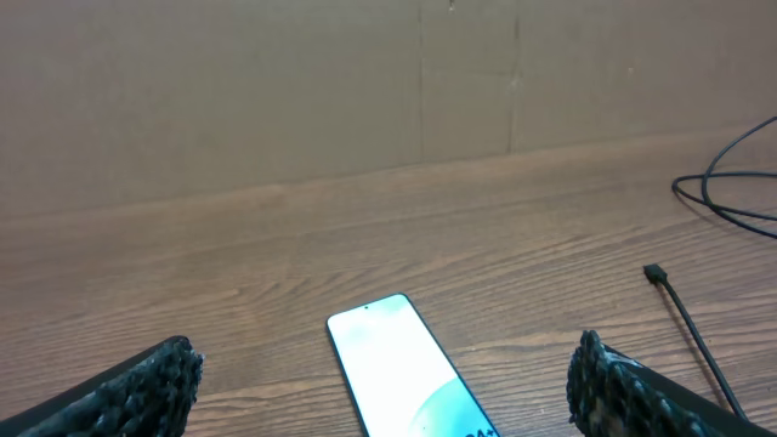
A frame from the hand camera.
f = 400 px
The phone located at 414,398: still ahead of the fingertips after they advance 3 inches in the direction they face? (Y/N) Y
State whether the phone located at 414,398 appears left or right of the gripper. Right, I think.
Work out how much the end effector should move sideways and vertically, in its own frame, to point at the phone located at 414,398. It's 0.7 inches right and 6.0 inches down.
